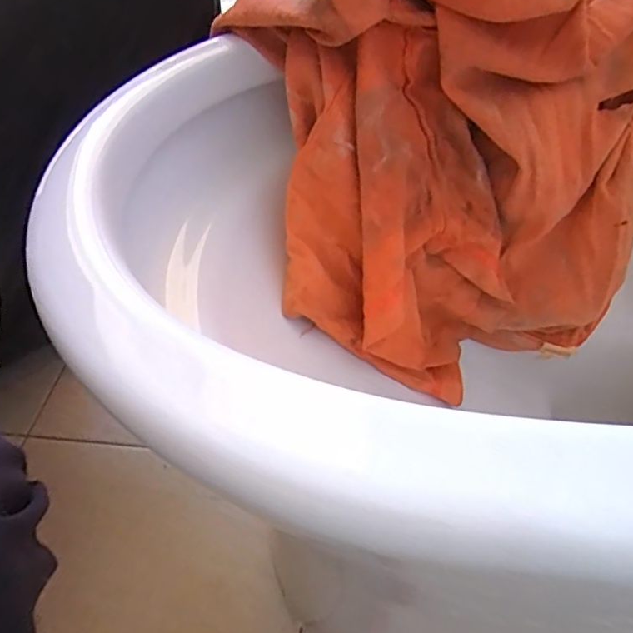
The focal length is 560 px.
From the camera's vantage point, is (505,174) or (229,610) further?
(229,610)

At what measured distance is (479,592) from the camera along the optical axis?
448 mm

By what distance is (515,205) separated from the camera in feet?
1.027

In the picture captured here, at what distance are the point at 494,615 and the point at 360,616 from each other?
0.104 m

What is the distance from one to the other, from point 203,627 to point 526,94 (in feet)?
1.501

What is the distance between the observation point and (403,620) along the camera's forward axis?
0.449 metres

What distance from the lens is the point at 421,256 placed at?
0.319m

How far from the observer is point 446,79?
11.04 inches

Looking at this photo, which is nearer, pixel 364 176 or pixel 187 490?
pixel 364 176

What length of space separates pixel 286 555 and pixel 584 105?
1.360ft

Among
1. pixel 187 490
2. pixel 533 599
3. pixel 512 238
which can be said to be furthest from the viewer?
pixel 187 490

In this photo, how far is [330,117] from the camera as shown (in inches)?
11.29

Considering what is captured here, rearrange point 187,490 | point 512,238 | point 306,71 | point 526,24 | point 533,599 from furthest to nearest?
point 187,490
point 533,599
point 512,238
point 306,71
point 526,24

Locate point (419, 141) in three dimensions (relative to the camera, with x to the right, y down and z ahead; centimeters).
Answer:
(5.6, -9.6, 29.6)

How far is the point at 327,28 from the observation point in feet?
0.845

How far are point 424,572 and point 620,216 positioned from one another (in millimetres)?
313

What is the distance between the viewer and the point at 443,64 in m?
0.278

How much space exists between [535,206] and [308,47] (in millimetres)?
152

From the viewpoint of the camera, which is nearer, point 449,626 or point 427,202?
point 427,202

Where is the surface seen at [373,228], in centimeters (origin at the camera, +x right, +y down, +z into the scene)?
(3.0, -4.7, 29.1)

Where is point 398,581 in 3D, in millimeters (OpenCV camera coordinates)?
(67, 212, 460)

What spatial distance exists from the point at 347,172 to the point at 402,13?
8.1 cm

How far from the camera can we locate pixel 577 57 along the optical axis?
0.879 ft
